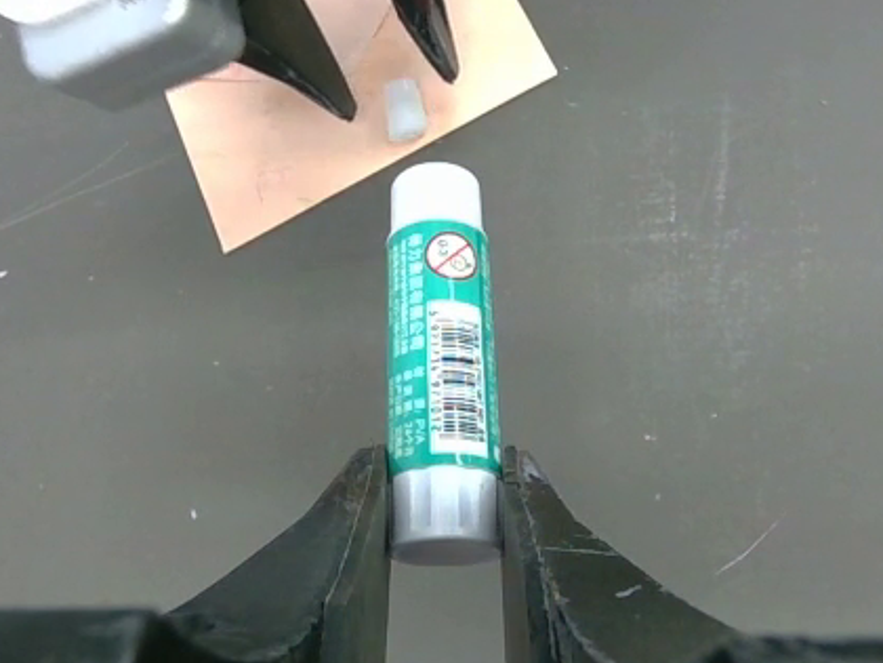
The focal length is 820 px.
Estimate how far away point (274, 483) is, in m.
0.332
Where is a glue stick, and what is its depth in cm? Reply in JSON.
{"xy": [442, 354], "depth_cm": 13.9}
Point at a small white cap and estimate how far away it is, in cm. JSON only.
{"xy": [434, 188], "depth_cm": 15.4}
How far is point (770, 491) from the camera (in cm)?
28.2
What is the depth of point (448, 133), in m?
0.342
